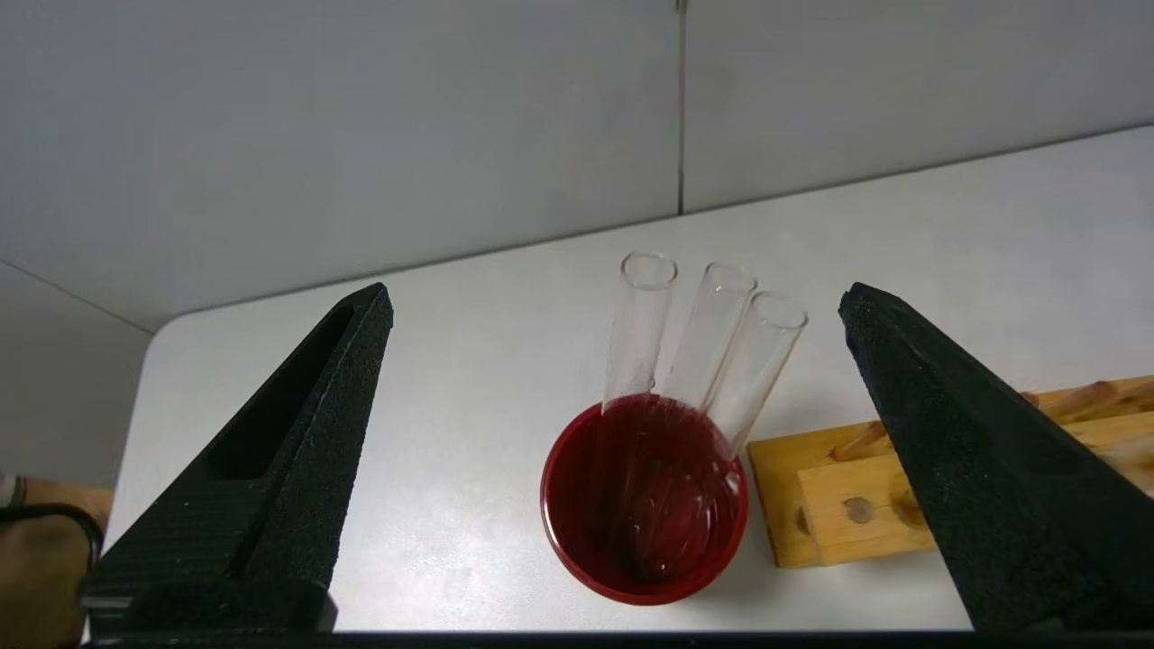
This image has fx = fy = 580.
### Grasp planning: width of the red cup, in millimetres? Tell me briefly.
About 81 mm across.

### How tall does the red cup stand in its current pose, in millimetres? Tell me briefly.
It stands 90 mm high.

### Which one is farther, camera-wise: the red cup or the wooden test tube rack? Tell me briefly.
Probably the red cup.

